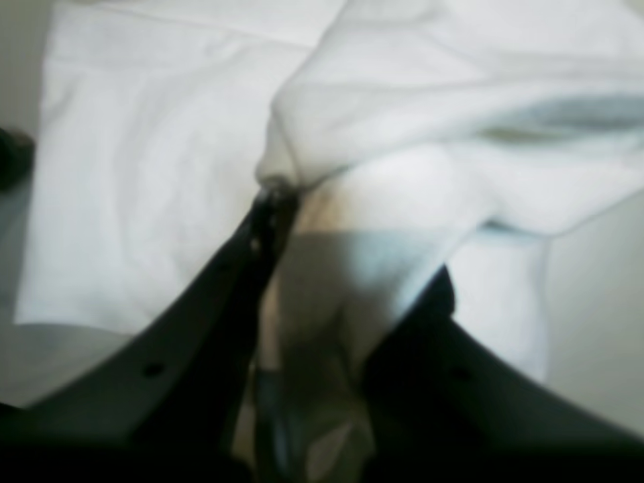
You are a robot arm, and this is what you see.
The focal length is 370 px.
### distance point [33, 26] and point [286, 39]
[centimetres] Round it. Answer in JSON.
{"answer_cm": 18}

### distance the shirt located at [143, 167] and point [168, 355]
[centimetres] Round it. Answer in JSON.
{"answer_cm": 16}

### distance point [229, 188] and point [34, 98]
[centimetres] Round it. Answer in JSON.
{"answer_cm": 16}

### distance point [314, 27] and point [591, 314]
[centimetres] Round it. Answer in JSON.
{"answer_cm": 20}

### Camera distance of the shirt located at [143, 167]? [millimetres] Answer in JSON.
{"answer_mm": 196}

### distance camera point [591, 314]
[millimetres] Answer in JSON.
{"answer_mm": 190}

